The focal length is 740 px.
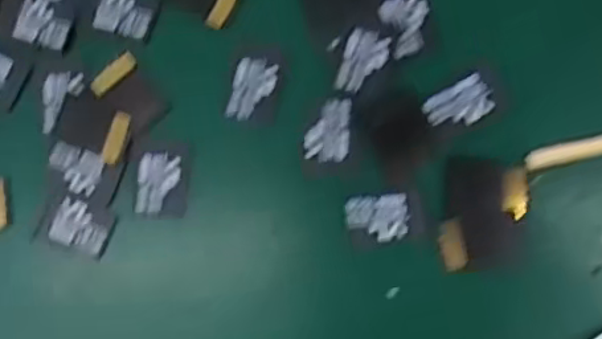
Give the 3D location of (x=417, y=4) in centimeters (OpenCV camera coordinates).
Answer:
(2.1, -3.0, 13.9)

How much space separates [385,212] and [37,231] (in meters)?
0.066

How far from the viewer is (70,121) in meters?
0.141

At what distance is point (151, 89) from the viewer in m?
0.141

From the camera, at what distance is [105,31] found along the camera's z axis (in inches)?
5.61

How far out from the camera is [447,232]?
135 millimetres

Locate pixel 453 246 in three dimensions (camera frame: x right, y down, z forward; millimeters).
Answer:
(27, 14, 135)

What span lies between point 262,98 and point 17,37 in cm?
4.9

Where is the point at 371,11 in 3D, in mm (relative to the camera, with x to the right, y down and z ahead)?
(13, -29, 140)

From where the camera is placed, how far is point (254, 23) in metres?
0.141

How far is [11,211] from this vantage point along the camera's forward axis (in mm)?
141

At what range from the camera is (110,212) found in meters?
0.140

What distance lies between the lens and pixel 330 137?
0.455ft

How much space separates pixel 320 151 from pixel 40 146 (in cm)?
5.4

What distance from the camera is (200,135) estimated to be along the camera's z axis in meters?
0.140

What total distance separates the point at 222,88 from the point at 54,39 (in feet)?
0.112

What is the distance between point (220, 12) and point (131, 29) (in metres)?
0.018
